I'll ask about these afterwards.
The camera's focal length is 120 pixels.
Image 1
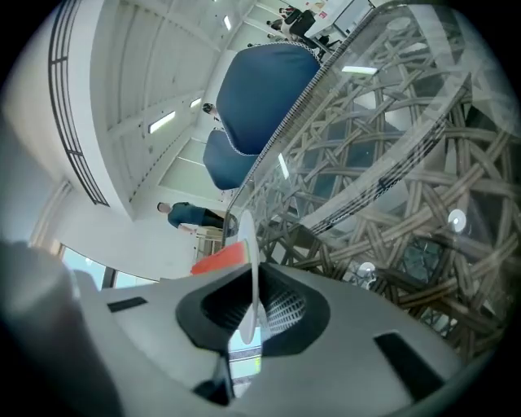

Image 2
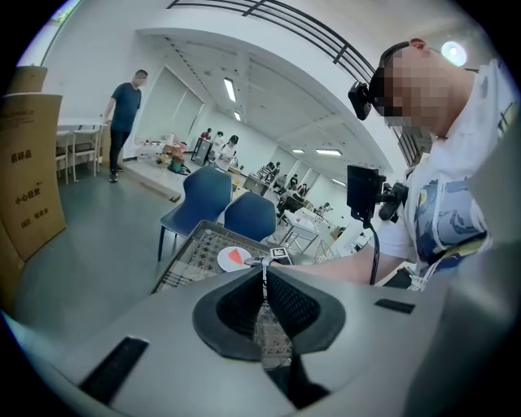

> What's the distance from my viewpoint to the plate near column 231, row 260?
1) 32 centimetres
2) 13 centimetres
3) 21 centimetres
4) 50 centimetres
4
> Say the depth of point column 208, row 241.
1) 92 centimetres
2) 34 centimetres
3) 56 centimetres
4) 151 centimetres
3
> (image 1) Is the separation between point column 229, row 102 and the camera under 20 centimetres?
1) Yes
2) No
2
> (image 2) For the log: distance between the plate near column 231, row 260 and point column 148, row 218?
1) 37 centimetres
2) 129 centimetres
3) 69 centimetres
2
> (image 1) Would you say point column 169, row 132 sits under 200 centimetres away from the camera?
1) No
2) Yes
1
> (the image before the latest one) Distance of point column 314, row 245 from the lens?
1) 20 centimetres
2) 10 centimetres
2
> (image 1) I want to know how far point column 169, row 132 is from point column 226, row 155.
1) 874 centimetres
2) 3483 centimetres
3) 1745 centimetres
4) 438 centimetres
4
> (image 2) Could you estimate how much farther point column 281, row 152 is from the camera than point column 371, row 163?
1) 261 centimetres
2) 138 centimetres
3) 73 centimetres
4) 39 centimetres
1
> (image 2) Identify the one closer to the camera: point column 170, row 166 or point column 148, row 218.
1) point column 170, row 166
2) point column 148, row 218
2
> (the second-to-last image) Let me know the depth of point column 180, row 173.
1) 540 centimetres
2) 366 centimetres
2
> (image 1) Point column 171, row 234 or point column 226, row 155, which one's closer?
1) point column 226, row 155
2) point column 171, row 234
1
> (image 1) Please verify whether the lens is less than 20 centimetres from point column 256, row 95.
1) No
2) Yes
1
